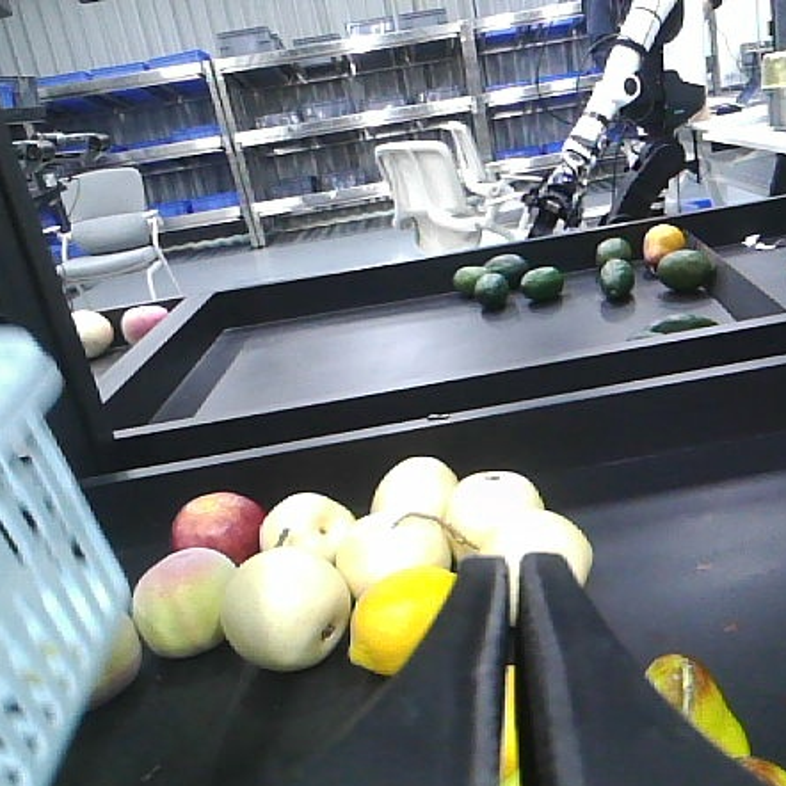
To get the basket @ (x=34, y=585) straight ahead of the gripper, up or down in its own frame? Down
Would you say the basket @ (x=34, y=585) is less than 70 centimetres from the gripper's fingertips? Yes
